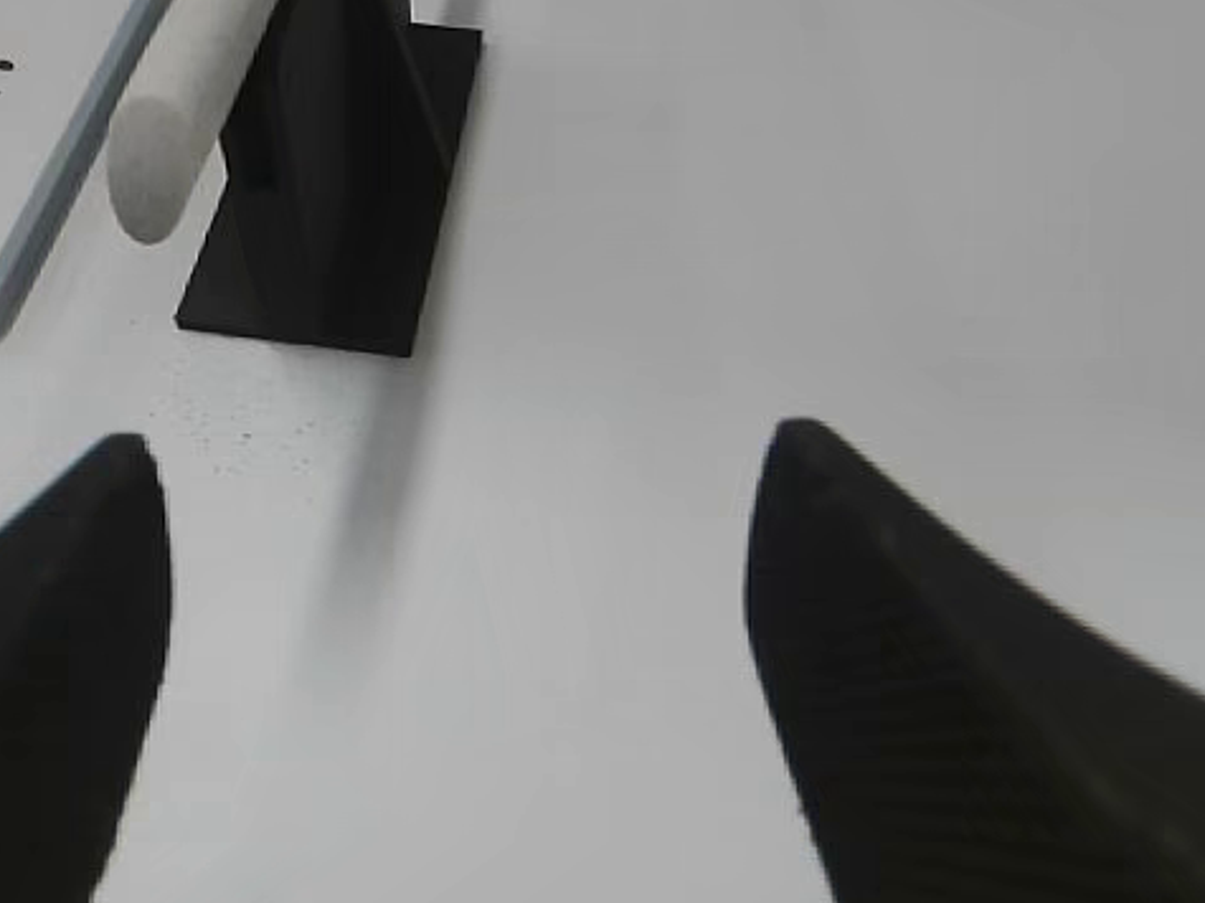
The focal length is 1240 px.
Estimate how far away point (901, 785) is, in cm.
8.8
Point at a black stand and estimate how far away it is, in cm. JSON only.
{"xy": [341, 135], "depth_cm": 38.3}
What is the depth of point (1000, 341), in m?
0.401
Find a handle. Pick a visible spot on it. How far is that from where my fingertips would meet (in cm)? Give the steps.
Where the fingertips would meet: at (468, 529), depth ≈ 12.1 cm
Handle: at (173, 112), depth ≈ 26.0 cm
Ahead = object depth - fingertip depth = 26.0 - 12.1 = 13.9 cm
Right of the fingertips ≈ -6.3 cm
Down from the fingertips ≈ -5.8 cm
Total distance = √(ahead² + right² + down²) = √(13.9² + (-6.3)² + (-5.8)²) = 16.3 cm
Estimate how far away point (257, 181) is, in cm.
35.1
